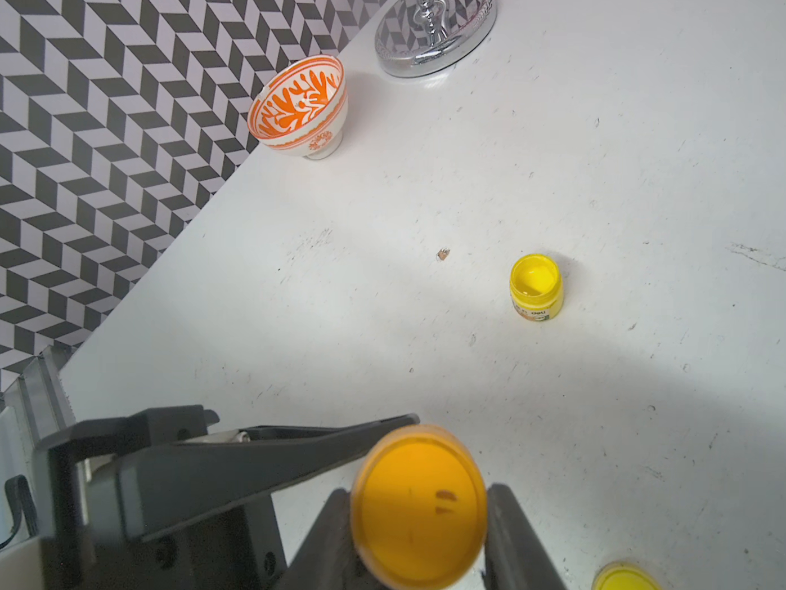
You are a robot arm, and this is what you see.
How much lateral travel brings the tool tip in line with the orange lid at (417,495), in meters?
right 0.004m
